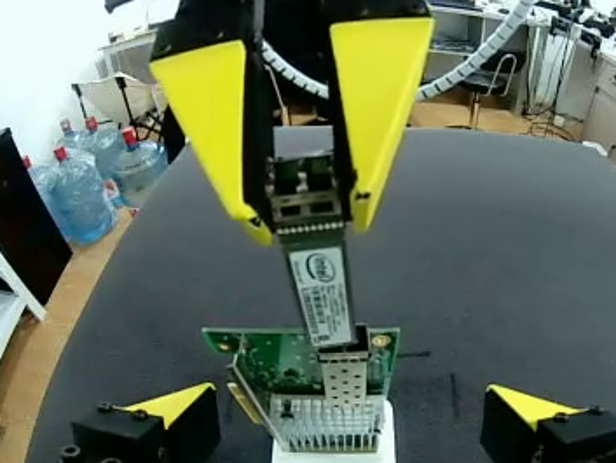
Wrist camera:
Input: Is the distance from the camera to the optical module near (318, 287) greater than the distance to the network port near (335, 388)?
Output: No.
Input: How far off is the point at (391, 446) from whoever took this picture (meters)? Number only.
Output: 0.201
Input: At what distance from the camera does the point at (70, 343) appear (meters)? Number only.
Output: 0.290
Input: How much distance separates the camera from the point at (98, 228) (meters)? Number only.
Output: 1.586
